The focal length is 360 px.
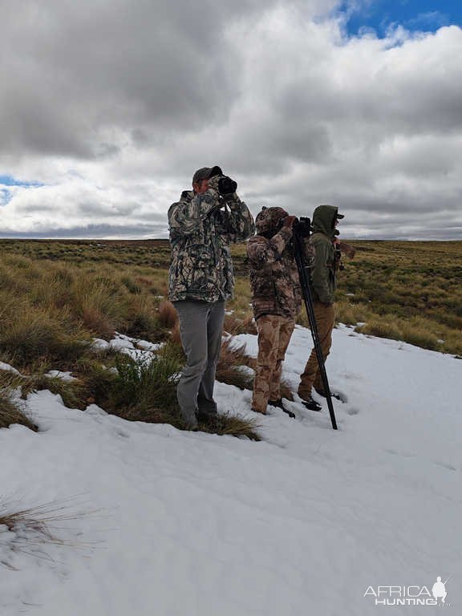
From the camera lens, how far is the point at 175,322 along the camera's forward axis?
671cm

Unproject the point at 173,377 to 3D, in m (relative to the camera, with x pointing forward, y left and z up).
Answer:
(3.83, 0.61, -0.73)

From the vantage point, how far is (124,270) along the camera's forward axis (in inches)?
563

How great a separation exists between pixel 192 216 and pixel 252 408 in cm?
232

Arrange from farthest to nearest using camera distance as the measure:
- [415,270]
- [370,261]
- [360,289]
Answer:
[370,261] → [415,270] → [360,289]

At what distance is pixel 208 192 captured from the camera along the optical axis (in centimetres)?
278

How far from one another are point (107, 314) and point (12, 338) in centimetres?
205

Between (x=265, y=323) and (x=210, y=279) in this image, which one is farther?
(x=265, y=323)

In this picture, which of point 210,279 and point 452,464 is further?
point 452,464

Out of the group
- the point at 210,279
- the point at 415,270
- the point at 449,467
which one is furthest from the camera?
the point at 415,270

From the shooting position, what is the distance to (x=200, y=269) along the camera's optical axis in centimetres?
290

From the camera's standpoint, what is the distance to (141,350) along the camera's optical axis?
5055 millimetres

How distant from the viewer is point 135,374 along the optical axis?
3574mm

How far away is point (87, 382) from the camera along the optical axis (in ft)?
11.7

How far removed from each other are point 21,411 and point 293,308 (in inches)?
104

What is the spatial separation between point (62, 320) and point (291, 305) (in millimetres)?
3090

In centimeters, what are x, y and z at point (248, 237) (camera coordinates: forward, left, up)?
(315, -15, 62)

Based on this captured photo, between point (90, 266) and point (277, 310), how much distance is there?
12425 mm

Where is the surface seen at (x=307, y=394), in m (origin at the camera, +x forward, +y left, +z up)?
(4.75, -1.00, -1.13)

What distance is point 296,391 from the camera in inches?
197

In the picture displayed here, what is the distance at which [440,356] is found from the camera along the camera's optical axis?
8438 millimetres

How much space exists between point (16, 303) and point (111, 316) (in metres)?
1.43
